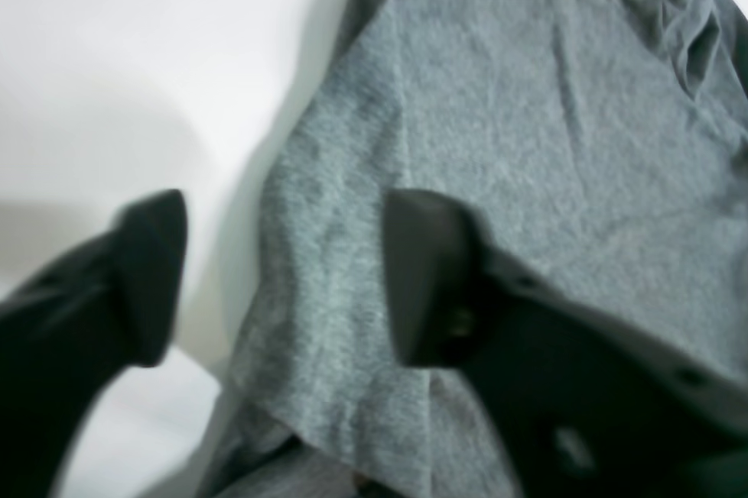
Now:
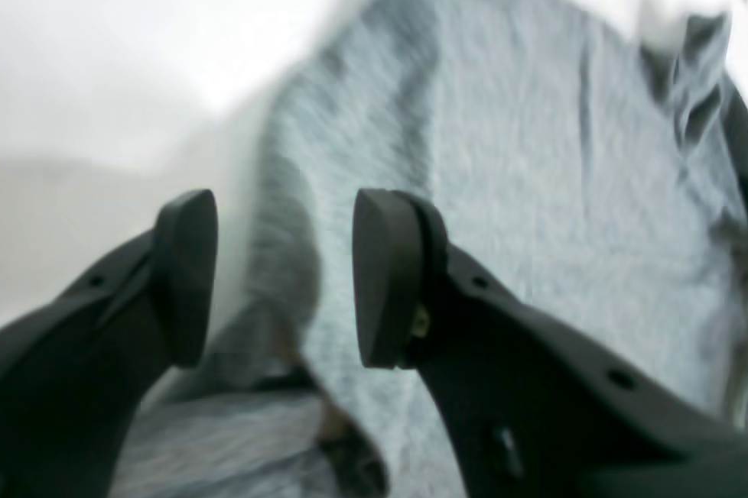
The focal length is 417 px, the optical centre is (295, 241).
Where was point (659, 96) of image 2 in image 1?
[651, 43]
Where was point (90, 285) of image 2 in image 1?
on the gripper
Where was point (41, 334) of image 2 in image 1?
on the gripper
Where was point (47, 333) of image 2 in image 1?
on the gripper
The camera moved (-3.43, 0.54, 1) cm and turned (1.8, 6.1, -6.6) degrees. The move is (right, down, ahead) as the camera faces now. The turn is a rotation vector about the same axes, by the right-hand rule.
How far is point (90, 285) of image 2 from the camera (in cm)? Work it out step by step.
Match in image 1: it moves with the camera, so can't triangulate
Depth ≈ 7.8 cm
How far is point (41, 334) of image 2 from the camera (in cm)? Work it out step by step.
Match in image 1: it moves with the camera, so can't triangulate
Depth ≈ 6.3 cm
